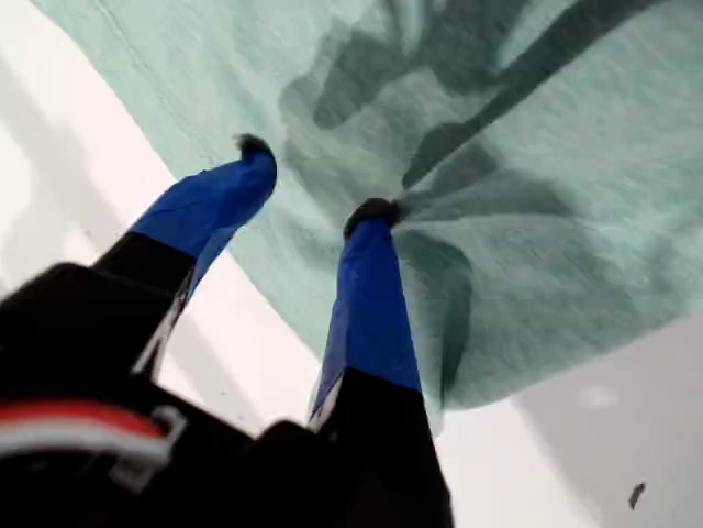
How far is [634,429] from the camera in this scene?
0.193m

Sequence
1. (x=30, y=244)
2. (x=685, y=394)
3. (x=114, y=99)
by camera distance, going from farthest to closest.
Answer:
(x=30, y=244) → (x=114, y=99) → (x=685, y=394)

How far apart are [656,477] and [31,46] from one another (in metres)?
0.346

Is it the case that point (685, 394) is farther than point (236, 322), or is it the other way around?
point (236, 322)

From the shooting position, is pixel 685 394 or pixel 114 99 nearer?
pixel 685 394

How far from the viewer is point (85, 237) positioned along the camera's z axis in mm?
332

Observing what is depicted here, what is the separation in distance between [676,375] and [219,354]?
226 millimetres

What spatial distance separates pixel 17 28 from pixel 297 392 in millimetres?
239

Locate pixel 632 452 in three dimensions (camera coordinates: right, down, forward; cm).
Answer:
(10.3, 6.8, 19.7)

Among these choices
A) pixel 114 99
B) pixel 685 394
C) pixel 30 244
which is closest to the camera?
pixel 685 394

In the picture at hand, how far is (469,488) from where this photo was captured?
25.1 centimetres

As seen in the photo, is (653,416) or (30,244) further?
(30,244)

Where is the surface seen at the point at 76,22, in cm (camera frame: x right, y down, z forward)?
(-12.4, -11.0, 24.8)

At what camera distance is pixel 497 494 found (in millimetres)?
243

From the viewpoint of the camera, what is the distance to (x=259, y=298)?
270mm

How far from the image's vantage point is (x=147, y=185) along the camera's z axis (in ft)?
0.914

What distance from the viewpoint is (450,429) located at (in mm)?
241

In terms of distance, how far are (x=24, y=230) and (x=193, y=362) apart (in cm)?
15.6

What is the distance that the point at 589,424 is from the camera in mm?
201

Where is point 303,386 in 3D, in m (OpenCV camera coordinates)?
(-0.023, 0.064, 0.282)

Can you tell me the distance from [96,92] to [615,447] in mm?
278

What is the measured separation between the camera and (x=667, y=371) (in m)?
0.178

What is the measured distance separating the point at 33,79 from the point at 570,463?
1.055 feet
